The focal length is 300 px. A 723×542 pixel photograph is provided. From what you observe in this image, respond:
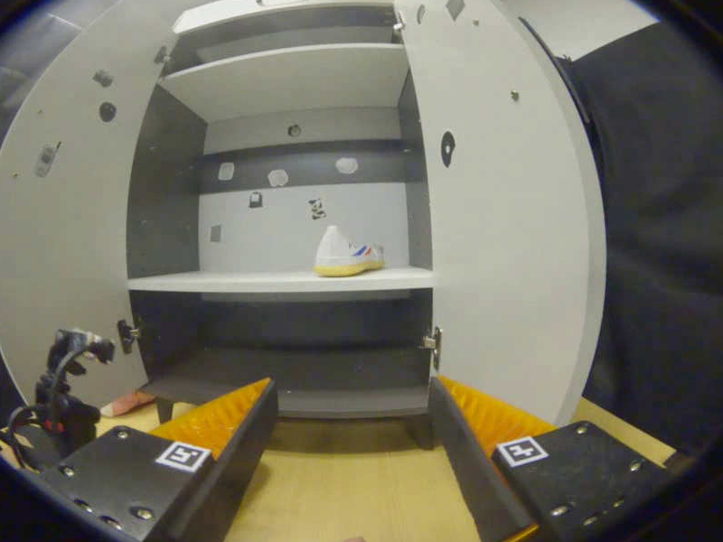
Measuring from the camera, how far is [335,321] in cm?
58.7

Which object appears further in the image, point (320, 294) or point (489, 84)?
point (320, 294)

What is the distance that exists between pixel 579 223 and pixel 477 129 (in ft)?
0.445

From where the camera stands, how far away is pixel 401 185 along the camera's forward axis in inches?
24.29

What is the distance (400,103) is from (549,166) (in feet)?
1.848

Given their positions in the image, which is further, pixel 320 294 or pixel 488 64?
pixel 320 294

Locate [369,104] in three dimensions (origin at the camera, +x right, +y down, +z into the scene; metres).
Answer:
(0.023, -0.457, 0.591)

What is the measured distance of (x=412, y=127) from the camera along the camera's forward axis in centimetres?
46.3

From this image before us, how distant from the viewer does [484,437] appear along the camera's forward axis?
84mm

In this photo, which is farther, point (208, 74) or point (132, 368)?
point (208, 74)

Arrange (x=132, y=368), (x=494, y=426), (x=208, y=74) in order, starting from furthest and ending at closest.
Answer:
(x=208, y=74) > (x=132, y=368) > (x=494, y=426)

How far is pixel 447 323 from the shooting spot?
29.6cm

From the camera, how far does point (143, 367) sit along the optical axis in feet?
1.127

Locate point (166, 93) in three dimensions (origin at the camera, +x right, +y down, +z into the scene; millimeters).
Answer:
(-395, -411, 376)

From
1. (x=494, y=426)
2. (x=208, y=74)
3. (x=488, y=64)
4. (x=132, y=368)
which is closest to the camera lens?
(x=494, y=426)

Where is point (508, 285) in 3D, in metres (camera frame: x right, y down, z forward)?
(0.101, 0.011, 0.180)

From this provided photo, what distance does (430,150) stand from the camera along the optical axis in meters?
0.320

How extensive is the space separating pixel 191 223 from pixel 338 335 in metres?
0.437

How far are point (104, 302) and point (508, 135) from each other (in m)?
0.500

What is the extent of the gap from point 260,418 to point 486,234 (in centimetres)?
20.5

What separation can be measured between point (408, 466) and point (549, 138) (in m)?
0.459

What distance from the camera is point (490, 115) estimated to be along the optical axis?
16.8cm

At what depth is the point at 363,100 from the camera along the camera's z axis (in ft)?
1.879
